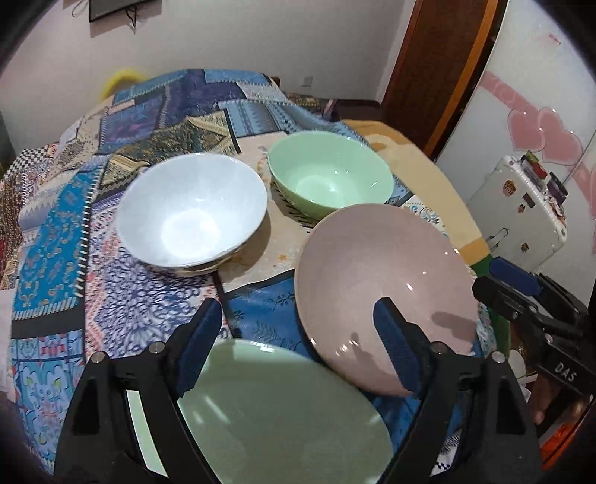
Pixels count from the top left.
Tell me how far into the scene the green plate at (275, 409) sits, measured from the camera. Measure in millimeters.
119
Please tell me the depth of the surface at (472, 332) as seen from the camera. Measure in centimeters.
13.0
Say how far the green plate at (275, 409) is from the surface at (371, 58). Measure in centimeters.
219.1
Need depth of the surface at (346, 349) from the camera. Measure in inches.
5.6
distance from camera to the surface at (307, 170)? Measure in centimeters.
28.1
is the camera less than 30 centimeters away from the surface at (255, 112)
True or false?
False
